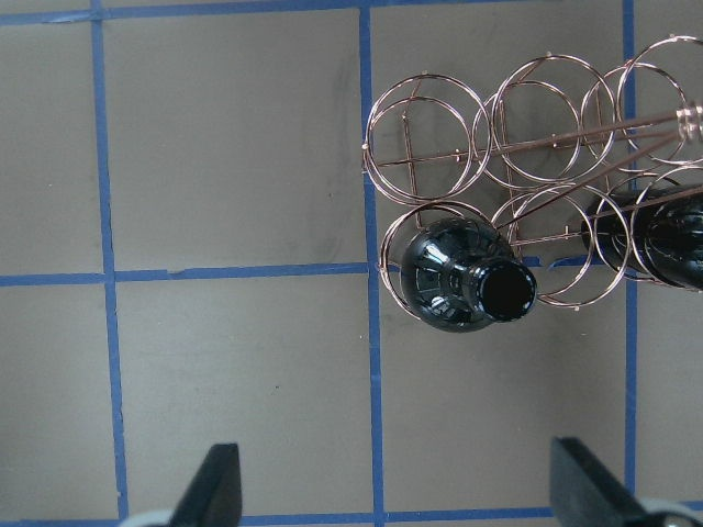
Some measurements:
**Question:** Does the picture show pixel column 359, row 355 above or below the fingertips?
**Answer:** above

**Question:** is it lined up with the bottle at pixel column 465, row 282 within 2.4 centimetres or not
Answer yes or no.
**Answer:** no

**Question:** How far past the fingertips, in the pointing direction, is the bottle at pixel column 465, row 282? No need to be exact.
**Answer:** approx. 3 inches

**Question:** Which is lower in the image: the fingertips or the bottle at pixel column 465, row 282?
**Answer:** the fingertips

